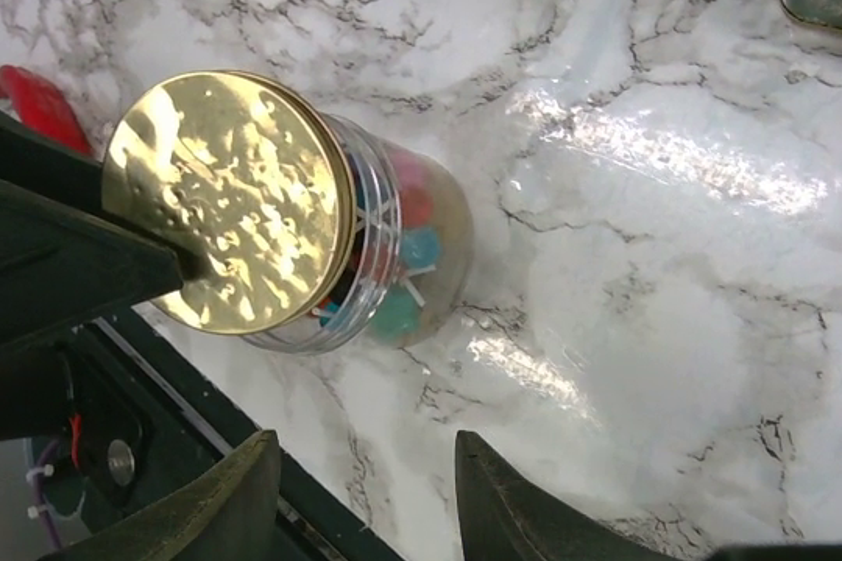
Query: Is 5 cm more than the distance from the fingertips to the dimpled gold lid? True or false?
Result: false
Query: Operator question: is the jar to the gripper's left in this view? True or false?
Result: true
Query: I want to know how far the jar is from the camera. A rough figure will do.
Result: I'd estimate 17 cm.
